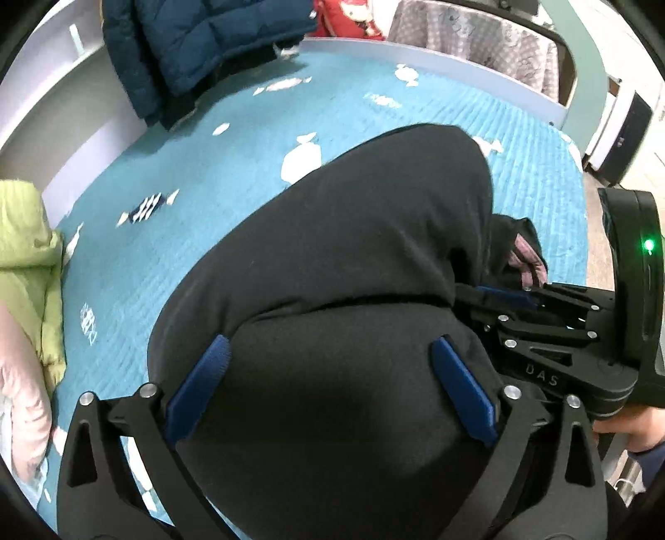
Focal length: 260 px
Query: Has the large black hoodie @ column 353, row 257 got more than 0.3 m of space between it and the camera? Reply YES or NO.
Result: NO
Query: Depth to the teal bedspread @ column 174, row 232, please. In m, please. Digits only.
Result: 0.313
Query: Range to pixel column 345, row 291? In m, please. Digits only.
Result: 0.107
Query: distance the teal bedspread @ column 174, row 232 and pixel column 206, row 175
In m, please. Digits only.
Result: 0.119
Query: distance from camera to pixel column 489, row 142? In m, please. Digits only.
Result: 0.347
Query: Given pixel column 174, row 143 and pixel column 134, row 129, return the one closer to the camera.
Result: pixel column 174, row 143
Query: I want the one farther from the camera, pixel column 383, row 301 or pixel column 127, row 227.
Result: pixel column 127, row 227
